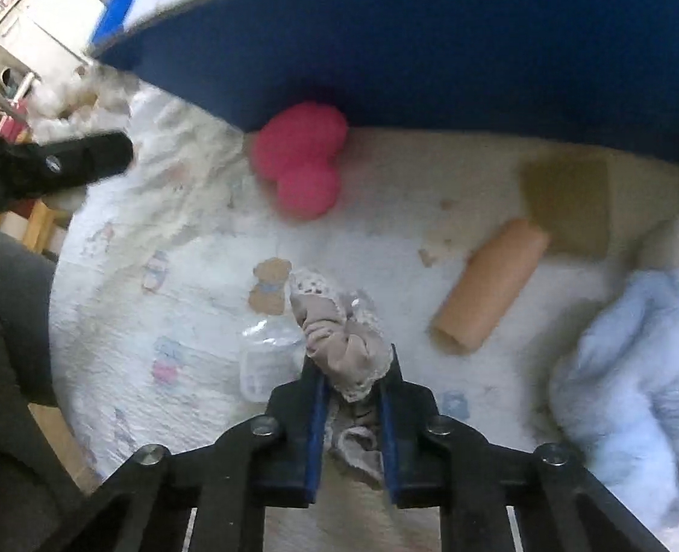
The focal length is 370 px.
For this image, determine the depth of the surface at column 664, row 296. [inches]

About 2.9 inches.

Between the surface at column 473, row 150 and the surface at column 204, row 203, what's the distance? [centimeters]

About 14.0 centimeters.

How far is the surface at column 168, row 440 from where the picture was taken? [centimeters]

About 15.0 centimeters.

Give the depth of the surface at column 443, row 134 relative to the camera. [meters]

About 0.151 meters.

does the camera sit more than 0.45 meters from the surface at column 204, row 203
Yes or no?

No.

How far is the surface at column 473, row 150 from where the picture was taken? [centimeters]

About 14.4 centimeters.

